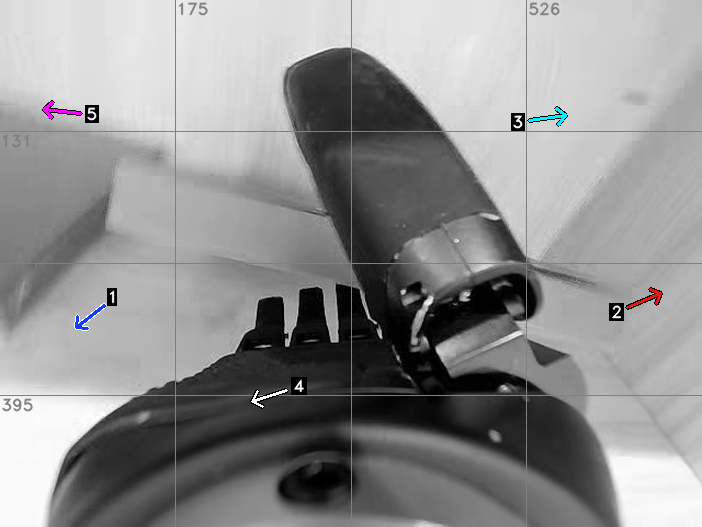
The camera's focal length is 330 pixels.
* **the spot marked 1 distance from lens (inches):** 8
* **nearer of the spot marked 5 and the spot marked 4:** spot marked 4
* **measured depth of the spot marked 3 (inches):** 12
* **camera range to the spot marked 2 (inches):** 11
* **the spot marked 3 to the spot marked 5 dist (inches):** 19
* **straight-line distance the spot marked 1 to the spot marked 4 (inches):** 8
